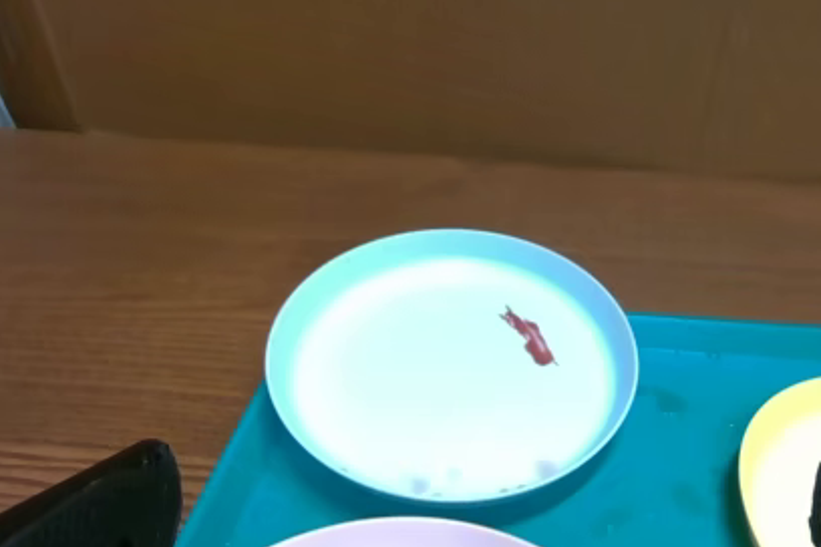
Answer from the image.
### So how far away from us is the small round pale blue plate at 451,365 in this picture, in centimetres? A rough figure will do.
35 cm

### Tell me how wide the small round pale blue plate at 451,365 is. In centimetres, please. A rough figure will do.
18 cm

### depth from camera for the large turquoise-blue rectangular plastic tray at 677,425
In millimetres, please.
327 mm

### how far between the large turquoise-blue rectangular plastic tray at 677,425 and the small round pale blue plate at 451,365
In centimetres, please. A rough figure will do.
12 cm

